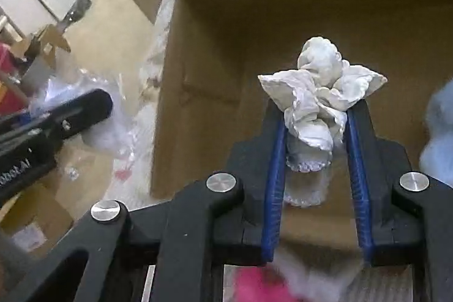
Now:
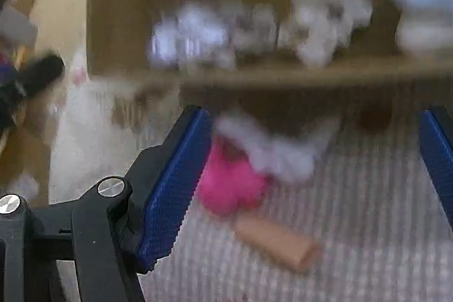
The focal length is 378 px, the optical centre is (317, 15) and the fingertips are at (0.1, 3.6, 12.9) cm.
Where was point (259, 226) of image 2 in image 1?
out of view
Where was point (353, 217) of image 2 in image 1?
out of view
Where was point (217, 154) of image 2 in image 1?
[258, 275]
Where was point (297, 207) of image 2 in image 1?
out of view
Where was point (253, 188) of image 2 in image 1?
out of view
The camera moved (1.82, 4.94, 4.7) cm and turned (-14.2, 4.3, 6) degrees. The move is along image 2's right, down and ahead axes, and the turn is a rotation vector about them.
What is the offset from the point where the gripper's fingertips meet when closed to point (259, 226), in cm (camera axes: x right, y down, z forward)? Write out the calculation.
Same point in image 1: out of view, so can't triangulate
Depth by eye ≈ 18.7 cm
Right of the camera ≈ -3.3 cm
Down from the camera ≈ 11.8 cm
From the fingertips = (right, down, depth) - fingertips = (-3.3, 11.8, 18.7) - (0.1, 3.6, 12.9) = (-3.4, 8.2, 5.8) cm
Would closing now pinch that exact spot? no
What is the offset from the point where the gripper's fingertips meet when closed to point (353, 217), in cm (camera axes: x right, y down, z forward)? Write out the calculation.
Same point in image 1: out of view, so can't triangulate
Depth by eye ≈ 18.8 cm
Right of the camera ≈ 2.0 cm
Down from the camera ≈ 11.2 cm
From the fingertips = (right, down, depth) - fingertips = (2.0, 11.2, 18.8) - (0.1, 3.6, 12.9) = (1.9, 7.6, 5.9) cm
Would closing now pinch that exact spot? no
